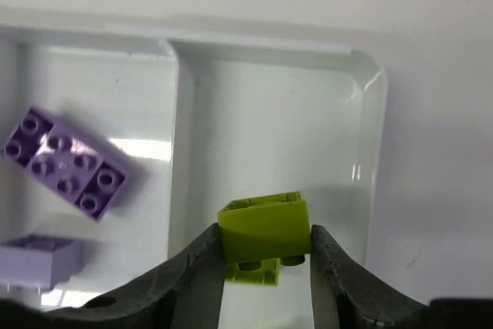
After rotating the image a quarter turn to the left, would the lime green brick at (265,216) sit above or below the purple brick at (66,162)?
above

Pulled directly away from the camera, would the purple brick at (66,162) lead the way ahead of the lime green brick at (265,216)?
yes

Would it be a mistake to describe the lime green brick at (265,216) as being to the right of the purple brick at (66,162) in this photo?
no

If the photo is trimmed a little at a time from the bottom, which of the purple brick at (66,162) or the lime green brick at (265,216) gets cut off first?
the lime green brick

